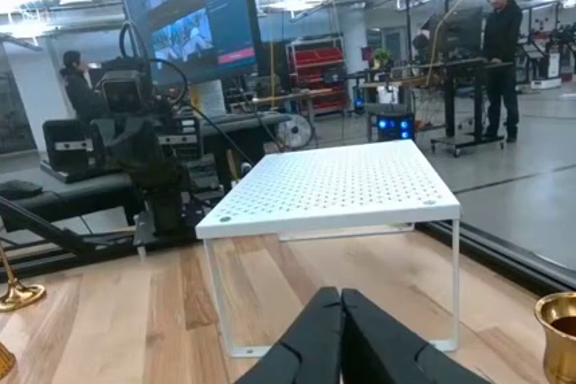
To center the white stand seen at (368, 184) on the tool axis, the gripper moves 58 millimeters to the right and 52 millimeters down.
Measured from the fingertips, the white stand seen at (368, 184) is 333 millimeters away.
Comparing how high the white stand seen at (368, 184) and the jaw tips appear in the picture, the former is higher.
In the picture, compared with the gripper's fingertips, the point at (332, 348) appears lower.
